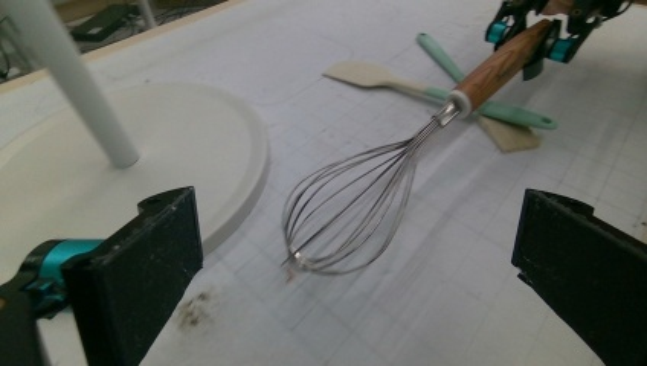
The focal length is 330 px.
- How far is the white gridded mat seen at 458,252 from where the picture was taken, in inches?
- Around 7.8 inches
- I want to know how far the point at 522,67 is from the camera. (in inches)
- Around 9.8 inches
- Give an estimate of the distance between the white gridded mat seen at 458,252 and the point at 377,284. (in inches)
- Around 2.1 inches
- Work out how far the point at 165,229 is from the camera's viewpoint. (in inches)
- Around 3.0 inches
